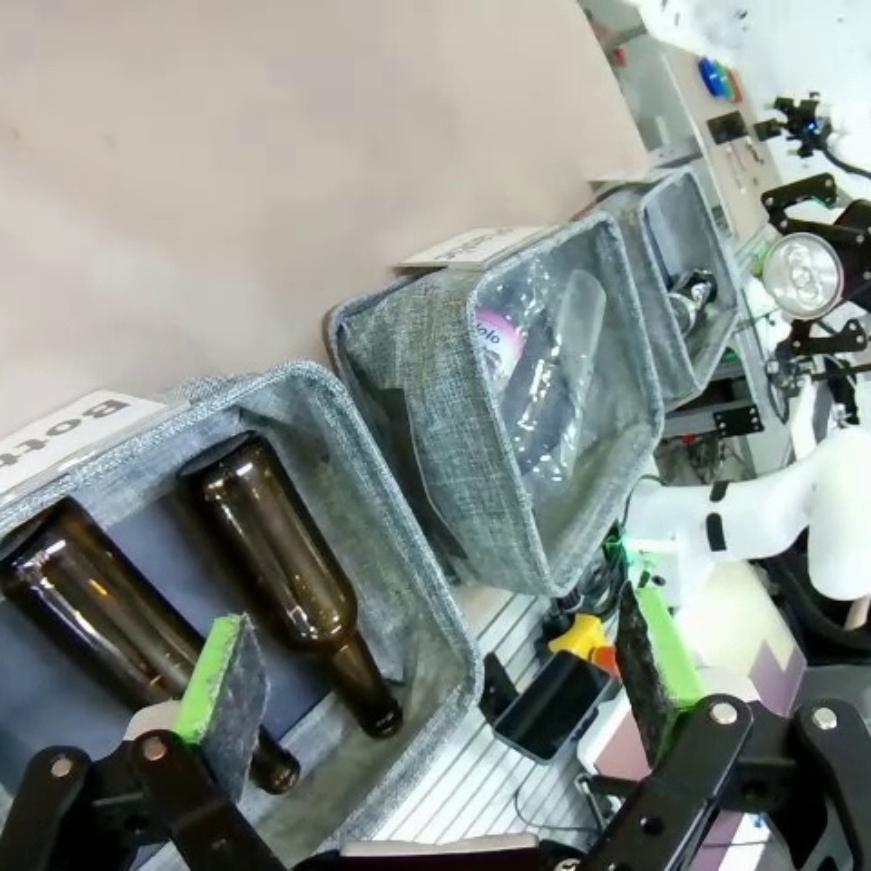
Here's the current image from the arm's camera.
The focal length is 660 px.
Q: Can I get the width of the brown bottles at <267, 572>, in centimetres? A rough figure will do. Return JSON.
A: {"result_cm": 5}
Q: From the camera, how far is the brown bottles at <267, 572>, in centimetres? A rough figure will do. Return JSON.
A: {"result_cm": 33}
